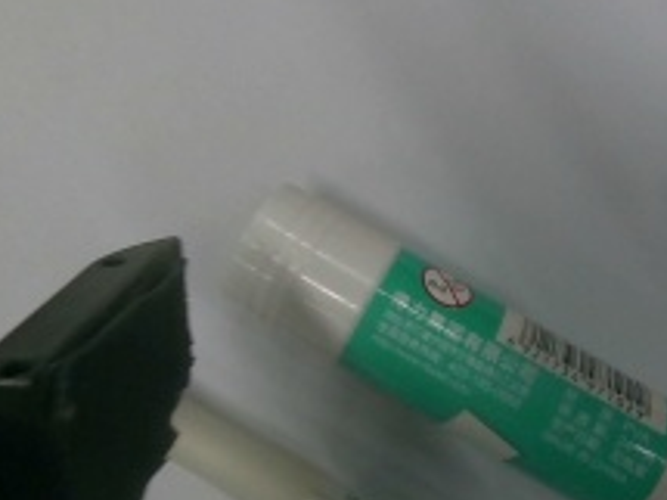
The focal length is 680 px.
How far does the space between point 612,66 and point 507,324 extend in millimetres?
68

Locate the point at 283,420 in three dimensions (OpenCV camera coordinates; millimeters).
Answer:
(-10, 35, 139)

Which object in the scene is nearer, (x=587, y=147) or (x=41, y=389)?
(x=41, y=389)

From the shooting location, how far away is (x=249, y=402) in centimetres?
14.0

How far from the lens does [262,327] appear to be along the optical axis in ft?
0.466

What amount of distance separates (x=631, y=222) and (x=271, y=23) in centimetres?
9.0

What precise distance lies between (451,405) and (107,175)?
8.8cm

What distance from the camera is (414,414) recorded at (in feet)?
0.450

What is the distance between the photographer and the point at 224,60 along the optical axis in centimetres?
15.1

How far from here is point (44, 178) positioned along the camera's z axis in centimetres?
15.0

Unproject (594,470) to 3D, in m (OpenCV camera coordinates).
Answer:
(0.044, 0.037, 0.111)

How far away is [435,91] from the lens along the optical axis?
0.147 metres

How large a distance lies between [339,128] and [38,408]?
0.317 ft

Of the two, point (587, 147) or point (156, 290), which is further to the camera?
point (587, 147)

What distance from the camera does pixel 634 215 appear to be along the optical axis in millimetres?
139

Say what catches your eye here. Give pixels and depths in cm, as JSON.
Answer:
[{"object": "glue stick", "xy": [491, 383], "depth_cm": 11.2}]

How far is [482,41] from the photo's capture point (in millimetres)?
148
